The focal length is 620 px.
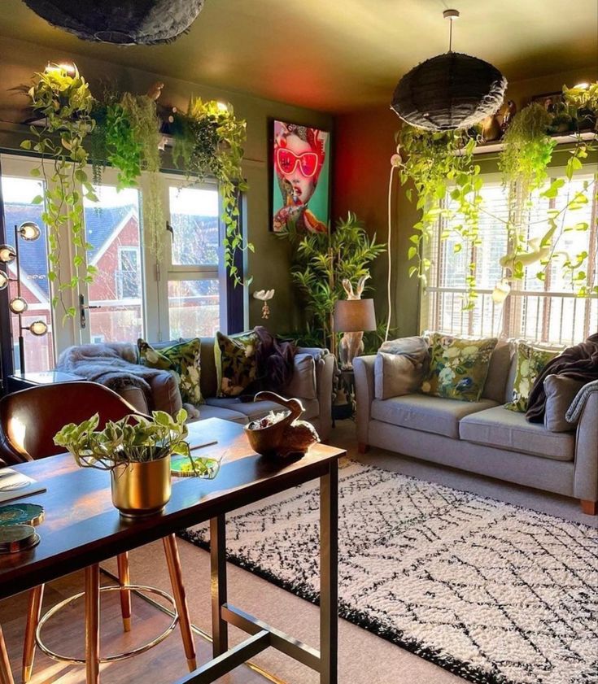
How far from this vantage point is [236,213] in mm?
4520

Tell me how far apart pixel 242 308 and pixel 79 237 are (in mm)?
1721

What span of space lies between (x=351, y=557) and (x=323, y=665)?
99 cm

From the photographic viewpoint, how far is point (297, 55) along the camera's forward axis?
392 centimetres

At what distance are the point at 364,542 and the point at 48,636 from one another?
1.45 m

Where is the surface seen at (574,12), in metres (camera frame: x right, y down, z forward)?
(1.46, -1.75, 3.29)

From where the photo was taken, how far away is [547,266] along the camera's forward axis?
448cm

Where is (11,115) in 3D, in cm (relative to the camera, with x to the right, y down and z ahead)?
(-169, -134, 366)

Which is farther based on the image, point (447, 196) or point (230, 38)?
point (447, 196)

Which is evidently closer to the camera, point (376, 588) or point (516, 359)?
point (376, 588)

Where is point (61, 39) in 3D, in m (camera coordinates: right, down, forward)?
(-1.39, -1.77, 3.62)

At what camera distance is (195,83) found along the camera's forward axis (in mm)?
4543

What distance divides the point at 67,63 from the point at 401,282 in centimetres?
303

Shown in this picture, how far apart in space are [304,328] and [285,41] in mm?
2534

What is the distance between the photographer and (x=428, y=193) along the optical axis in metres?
4.79

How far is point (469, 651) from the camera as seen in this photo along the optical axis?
2.19 m

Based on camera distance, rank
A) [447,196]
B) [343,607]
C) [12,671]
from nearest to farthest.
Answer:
[12,671]
[343,607]
[447,196]

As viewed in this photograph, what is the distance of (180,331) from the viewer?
4.76 m

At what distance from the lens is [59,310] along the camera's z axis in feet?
13.1

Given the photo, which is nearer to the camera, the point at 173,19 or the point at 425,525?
the point at 173,19

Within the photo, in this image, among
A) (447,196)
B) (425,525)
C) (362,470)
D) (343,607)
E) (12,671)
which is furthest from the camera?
(447,196)

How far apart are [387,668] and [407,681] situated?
9cm

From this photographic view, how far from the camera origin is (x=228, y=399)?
423 cm
